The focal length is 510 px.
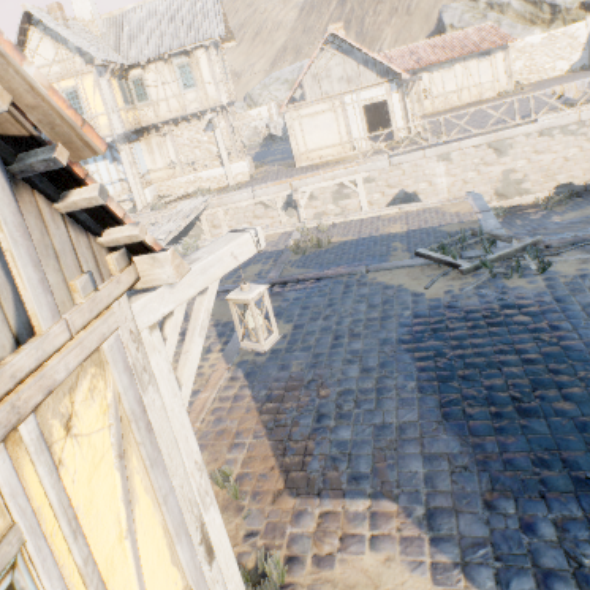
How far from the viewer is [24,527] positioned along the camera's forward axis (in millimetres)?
2157

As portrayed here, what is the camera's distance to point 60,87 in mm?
20531

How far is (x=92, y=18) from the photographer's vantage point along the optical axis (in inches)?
904

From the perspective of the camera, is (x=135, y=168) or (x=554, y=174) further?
(x=135, y=168)

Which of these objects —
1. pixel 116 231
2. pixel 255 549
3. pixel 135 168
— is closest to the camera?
pixel 116 231

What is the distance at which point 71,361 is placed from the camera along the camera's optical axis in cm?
250

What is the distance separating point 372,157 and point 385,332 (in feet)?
50.3

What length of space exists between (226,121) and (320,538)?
899 inches

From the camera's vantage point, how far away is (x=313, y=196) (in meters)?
22.5

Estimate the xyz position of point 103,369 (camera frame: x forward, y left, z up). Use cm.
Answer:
(283, 110, -41)

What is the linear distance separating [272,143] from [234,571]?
39423 millimetres

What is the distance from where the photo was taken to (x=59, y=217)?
2.60 meters

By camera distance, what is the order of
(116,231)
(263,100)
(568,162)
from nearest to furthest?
(116,231), (568,162), (263,100)

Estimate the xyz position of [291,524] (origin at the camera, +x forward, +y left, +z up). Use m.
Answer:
(5.22, 0.08, -2.16)

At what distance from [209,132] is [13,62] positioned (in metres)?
24.5

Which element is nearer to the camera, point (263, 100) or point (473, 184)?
point (473, 184)

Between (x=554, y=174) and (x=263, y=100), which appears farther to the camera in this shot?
(x=263, y=100)

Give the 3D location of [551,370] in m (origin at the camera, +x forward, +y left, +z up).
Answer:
(6.56, -2.96, -0.83)

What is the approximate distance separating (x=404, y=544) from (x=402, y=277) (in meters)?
5.85

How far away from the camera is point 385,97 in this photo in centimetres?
2412

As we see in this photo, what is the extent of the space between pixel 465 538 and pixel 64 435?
3653mm

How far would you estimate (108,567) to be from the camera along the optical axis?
2731 millimetres

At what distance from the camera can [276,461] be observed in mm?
6057
